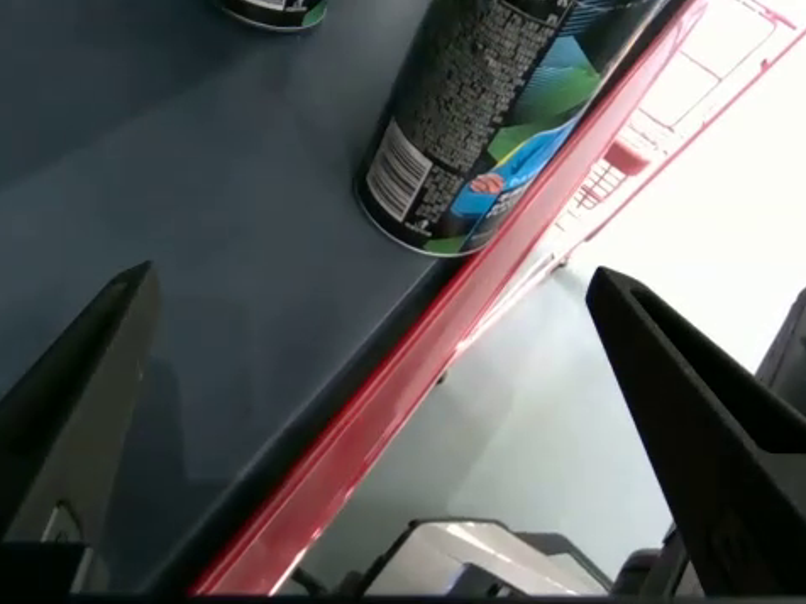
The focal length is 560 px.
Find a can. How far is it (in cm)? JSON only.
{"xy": [515, 54], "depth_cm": 15.2}
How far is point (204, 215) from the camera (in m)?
0.211
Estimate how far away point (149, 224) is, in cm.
20.4
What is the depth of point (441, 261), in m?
0.229
